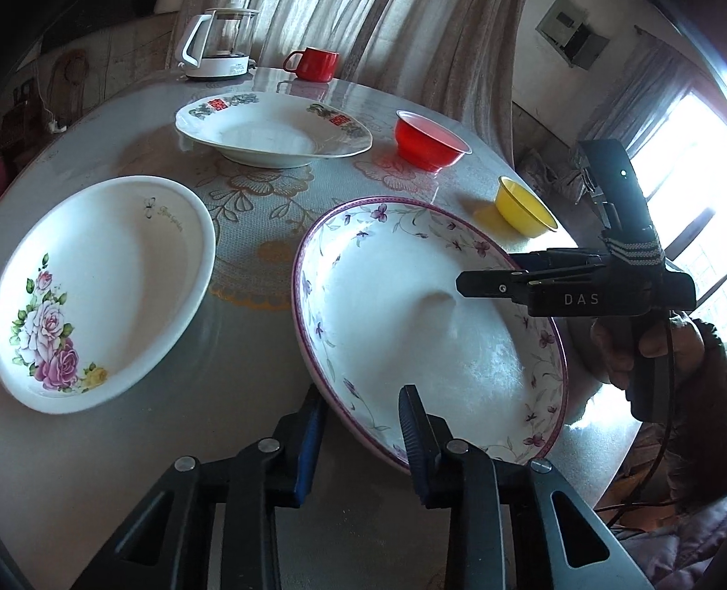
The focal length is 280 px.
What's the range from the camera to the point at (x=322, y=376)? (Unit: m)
0.104
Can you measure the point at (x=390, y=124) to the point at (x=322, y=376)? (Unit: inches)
19.3
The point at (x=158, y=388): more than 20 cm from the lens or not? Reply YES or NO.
NO
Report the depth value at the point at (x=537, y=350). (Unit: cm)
19.8
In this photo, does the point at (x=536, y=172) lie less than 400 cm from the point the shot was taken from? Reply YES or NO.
YES
